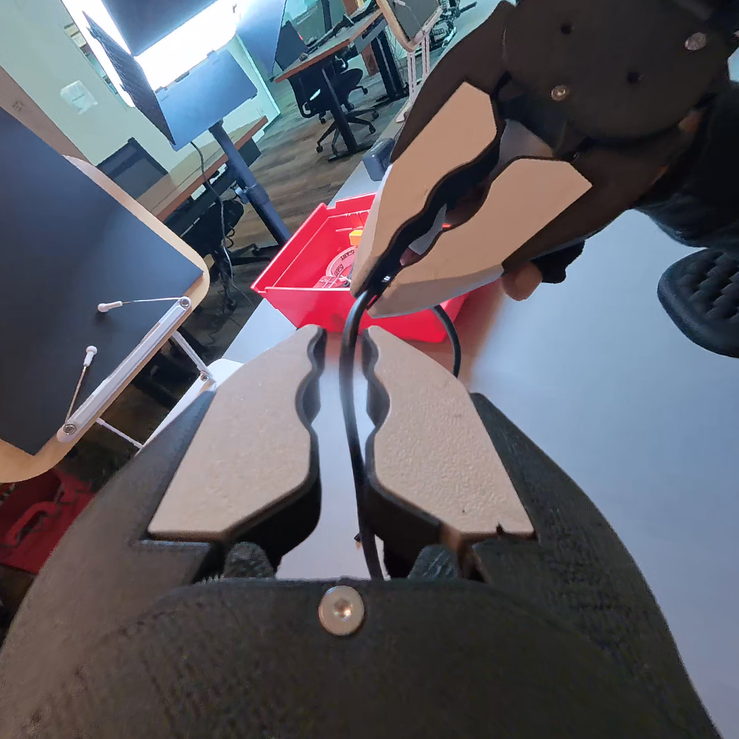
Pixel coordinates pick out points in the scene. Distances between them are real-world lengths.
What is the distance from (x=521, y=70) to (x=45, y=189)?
515 millimetres

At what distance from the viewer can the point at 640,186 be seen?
5.32 inches

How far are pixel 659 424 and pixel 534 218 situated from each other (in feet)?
0.849

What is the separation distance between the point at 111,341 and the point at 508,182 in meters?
0.455

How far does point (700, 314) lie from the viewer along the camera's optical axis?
33.6 centimetres

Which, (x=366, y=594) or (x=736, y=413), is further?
(x=736, y=413)

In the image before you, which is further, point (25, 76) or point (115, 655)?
point (25, 76)

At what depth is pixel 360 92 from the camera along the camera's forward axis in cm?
439.9

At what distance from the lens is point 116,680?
0.141 feet

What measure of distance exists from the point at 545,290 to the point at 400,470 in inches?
16.93

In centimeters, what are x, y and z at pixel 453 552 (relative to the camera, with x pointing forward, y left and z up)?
(6.4, -1.4, -3.0)

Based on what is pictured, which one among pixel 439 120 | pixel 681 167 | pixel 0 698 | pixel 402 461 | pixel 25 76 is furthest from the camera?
pixel 25 76

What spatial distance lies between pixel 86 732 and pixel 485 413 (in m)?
0.082

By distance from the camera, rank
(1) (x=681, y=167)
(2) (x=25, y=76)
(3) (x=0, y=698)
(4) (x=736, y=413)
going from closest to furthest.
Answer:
(3) (x=0, y=698), (1) (x=681, y=167), (4) (x=736, y=413), (2) (x=25, y=76)

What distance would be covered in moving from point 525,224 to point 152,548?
150 millimetres

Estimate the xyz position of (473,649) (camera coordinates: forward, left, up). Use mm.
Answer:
(49, -13, -35)

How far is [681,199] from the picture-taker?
0.210 meters

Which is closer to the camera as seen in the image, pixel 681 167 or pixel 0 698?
pixel 0 698

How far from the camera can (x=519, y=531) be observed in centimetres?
6.7

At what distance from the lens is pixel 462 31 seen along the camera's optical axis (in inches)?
157.51

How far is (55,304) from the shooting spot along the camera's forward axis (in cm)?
39.2

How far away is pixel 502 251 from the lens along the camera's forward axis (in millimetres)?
143

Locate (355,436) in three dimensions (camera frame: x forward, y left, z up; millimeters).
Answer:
(142, 6, -25)
